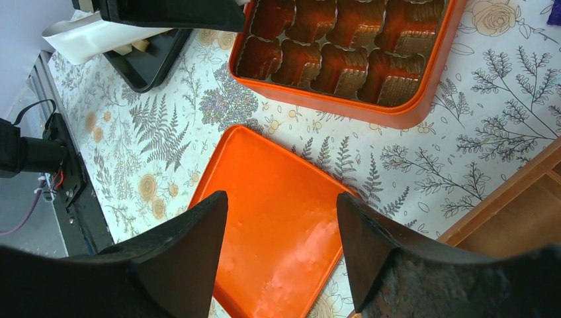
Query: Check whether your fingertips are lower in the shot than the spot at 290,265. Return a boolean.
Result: False.
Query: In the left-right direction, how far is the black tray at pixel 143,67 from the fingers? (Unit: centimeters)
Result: Left 22.3 centimeters.
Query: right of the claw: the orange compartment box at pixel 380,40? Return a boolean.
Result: True
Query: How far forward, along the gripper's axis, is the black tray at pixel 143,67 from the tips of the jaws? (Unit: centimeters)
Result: 32.4 centimeters.
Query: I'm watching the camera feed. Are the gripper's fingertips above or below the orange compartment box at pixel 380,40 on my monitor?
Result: Below.
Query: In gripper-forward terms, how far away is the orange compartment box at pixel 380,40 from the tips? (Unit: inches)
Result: 5.9 inches.
